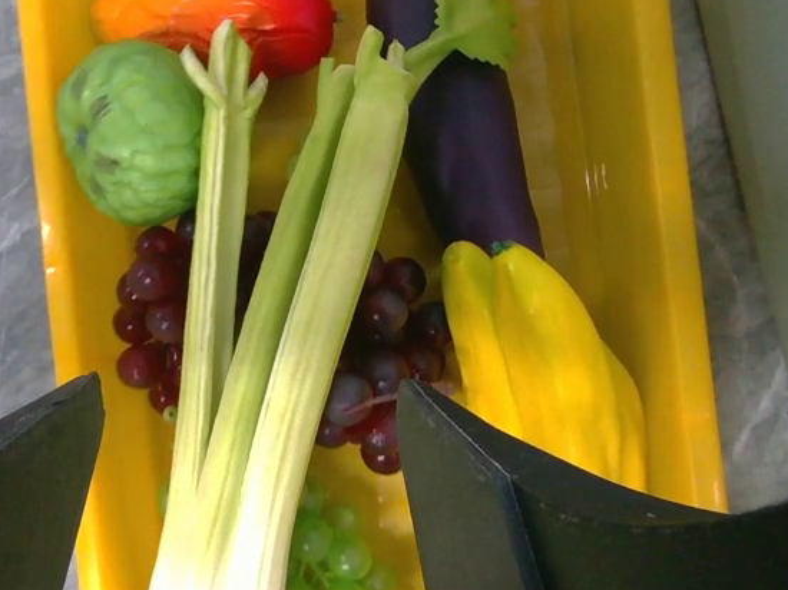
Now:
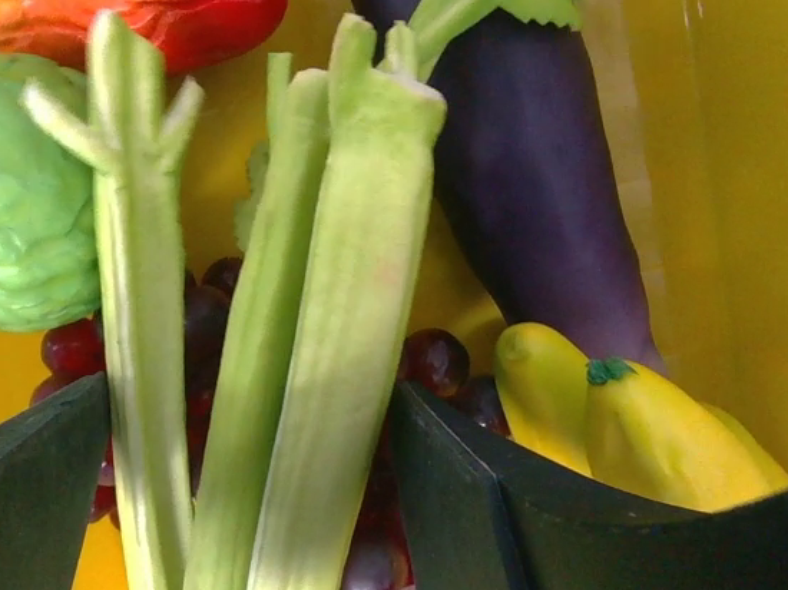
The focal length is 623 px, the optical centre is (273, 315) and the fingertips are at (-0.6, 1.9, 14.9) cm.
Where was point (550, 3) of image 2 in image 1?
[487, 50]
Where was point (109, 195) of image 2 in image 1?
[219, 120]
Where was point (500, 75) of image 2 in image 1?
[456, 94]
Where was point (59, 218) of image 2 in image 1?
[184, 135]
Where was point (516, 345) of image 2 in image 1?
[454, 251]
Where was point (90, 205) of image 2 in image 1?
[201, 132]
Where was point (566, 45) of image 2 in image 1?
[497, 81]
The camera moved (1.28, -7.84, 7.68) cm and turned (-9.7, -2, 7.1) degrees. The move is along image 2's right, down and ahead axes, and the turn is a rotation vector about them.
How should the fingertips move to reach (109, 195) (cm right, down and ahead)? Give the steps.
Match in image 1: (219, 120)
Lens distortion: small
With the camera's turn undone = (219, 120) rotated by (9.7, 2, -7.1) degrees = (206, 5)
Disparity in y = 5 - 195 = -190 px
Pixels from centre = 5 - 315 = -310 px
Depth = (focal length · move down - pixels from centre · move ahead) / disparity = (623 · (-7.84) - (-310) · 7.68) / (-190) = (-4884.32 - (-2380.8)) / (-190) = -2503.52 / (-190) = 13.2 cm
Right of the camera = (x - centre x) · depth / focal length = (109 - 273) · 13.2 / 623 = -3.5 cm
Down from the camera = (y - centre y) · depth / focal length = (195 - 315) · 13.2 / 623 = -2.5 cm
From the fingertips = (right, down, depth) - fingertips = (-3.5, -2.5, 13.2) - (-0.6, 1.9, 14.9) = (-2.9, -4.4, -1.7) cm
Would closing now pinch that exact spot? no
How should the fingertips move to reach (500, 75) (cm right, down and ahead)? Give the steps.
Match in image 1: (456, 94)
Lens distortion: small
With the camera's turn undone = (456, 94) rotated by (9.7, 2, -7.1) degrees = (458, -62)
Disparity in y = -62 - 75 = -137 px
Pixels from centre = -62 - 315 = -377 px
Depth = (focal length · move down - pixels from centre · move ahead) / disparity = (623 · (-7.84) - (-377) · 7.68) / (-137) = (-4884.32 - (-2895.36)) / (-137) = -1988.96 / (-137) = 14.5 cm
Right of the camera = (x - centre x) · depth / focal length = (500 - 273) · 14.5 / 623 = 5.3 cm
Down from the camera = (y - centre y) · depth / focal length = (75 - 315) · 14.5 / 623 = -5.6 cm
From the fingertips = (right, down, depth) - fingertips = (5.3, -5.6, 14.5) - (-0.6, 1.9, 14.9) = (5.9, -7.5, -0.4) cm
Would closing now pinch that exact spot? no
